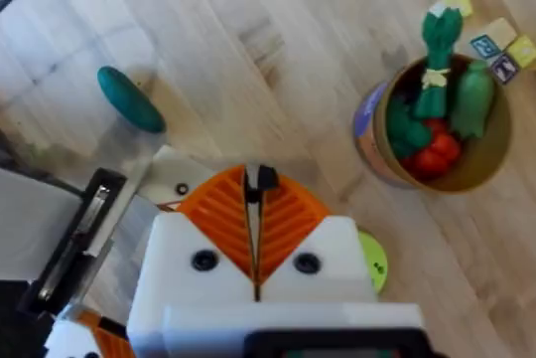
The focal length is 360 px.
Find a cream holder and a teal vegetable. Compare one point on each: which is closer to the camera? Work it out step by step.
Cream holder: pixel (170, 184), depth ≈ 25.3 cm
Teal vegetable: pixel (130, 95), depth ≈ 40.0 cm
Depths: 25.3 < 40.0
Answer: cream holder
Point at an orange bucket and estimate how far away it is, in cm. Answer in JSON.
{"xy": [443, 123], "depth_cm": 40.5}
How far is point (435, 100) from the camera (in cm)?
36.6
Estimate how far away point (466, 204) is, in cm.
47.5
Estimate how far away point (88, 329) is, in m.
0.233
